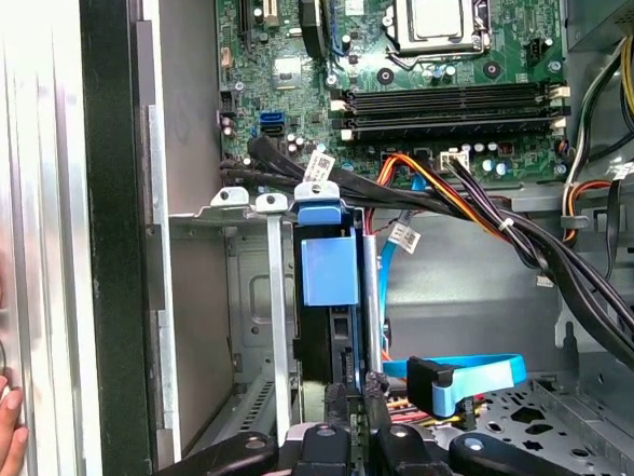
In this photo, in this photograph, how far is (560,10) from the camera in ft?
0.973

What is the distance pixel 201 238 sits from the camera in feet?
0.879

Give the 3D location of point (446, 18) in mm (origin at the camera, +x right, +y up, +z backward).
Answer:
(91, 153, -294)

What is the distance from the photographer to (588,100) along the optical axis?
0.935 ft

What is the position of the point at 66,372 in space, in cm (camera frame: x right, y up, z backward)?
(-20.0, -10.7, -34.2)

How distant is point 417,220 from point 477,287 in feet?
0.219

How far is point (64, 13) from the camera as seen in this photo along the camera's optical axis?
1.111 ft

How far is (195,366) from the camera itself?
0.783 feet

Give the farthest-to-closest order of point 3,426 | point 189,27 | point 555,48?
point 3,426 → point 555,48 → point 189,27

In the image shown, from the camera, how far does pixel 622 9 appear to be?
245 millimetres

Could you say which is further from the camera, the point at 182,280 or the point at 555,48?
the point at 555,48

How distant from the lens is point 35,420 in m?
0.345

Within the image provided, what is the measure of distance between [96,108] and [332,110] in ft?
0.539

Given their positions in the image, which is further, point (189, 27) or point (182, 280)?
point (189, 27)

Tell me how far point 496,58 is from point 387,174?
0.406 feet

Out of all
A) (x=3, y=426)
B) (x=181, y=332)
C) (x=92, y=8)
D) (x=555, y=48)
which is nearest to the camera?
(x=92, y=8)

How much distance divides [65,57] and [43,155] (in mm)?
80

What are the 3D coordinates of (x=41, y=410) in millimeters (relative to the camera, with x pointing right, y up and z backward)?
(-221, -138, -344)

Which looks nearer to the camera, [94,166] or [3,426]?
[94,166]

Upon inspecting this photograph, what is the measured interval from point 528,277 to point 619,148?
0.113 meters

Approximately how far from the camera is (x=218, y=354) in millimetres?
281

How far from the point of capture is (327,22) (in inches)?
10.64

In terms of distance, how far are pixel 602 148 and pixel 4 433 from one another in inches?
19.56
